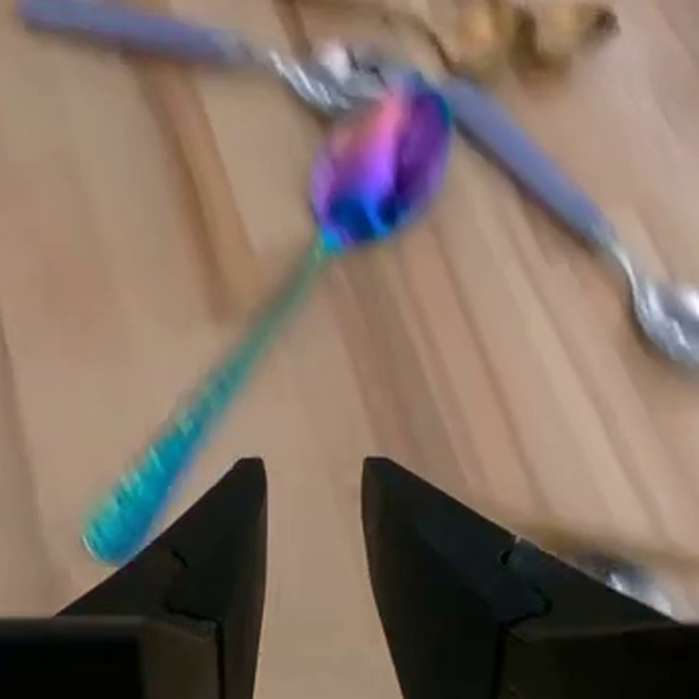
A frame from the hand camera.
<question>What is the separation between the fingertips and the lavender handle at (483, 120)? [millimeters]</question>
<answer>218</answer>
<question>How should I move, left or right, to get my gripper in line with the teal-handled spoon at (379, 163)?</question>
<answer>right</answer>
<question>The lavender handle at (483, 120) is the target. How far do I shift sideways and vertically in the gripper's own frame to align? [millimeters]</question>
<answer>right: 81, up: 57</answer>
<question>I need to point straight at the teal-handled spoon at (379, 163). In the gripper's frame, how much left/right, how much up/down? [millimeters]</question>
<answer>right: 32, up: 42</answer>
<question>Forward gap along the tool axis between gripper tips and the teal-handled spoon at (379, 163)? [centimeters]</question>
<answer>15.2</answer>
